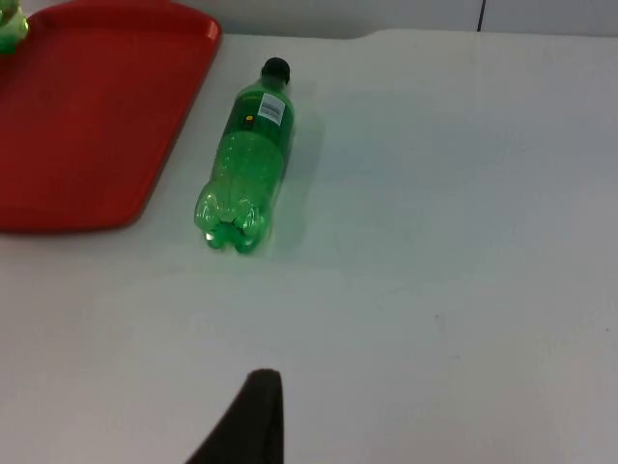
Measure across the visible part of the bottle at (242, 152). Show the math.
Real span ≈ 6.2 cm
Edges: (219, 146), (285, 163)
Span in the image = √((285 - 219)² + (163 - 146)²) = 68 px
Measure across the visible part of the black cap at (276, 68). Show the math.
Real span ≈ 2.8 cm
Edges: (264, 64), (290, 73)
Span in the image = √((290 - 264)² + (73 - 64)²) = 28 px
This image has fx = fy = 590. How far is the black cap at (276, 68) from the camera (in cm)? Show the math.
Depth = focal length × real span / span in the image = 590 × 2.8 / 28 = 59.0 cm
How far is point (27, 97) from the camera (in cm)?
66.2
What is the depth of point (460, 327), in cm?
45.3
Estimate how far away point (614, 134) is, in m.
0.589
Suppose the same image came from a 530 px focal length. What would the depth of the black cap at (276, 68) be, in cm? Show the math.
Depth = focal length × real span / span in the image = 530 × 2.8 / 28 = 53.0 cm
